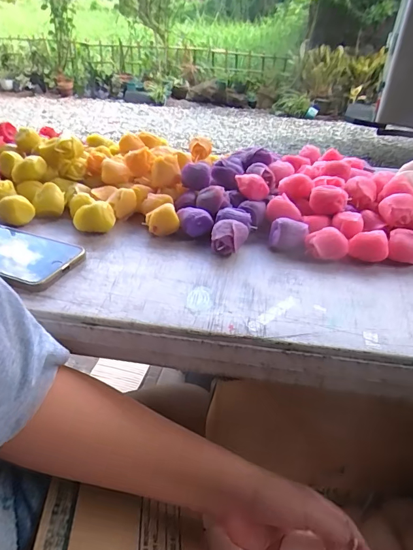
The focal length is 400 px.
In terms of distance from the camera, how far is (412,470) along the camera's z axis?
478 millimetres

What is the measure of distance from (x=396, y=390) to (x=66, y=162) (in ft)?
1.652

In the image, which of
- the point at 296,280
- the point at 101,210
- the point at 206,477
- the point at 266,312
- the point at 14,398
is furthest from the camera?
the point at 101,210

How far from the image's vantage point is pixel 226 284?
403mm

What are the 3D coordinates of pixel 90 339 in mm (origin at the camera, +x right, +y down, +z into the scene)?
(-106, 59, 362)

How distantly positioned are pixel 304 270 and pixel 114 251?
0.213 meters

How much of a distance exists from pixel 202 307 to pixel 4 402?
17.6 cm

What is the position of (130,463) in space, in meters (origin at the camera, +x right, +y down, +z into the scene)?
(-0.063, 0.156, 0.328)

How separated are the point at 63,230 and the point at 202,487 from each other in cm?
33.3

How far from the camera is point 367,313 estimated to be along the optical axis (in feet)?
1.210

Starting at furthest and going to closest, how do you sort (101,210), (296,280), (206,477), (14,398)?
(101,210), (296,280), (206,477), (14,398)

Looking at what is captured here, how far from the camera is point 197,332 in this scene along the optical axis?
34.5cm

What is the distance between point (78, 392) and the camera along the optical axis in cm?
33.6

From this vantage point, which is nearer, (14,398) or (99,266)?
(14,398)

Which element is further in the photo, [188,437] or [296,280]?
[296,280]

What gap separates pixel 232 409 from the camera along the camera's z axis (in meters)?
0.385

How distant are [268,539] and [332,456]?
149 millimetres

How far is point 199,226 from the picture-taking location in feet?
1.548

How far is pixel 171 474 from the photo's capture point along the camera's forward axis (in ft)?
1.077

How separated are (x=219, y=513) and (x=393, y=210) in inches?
14.54

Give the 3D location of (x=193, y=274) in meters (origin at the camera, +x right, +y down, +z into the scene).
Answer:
(-0.013, 0.000, 0.416)

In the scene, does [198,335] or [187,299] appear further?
[187,299]

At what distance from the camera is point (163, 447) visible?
336mm
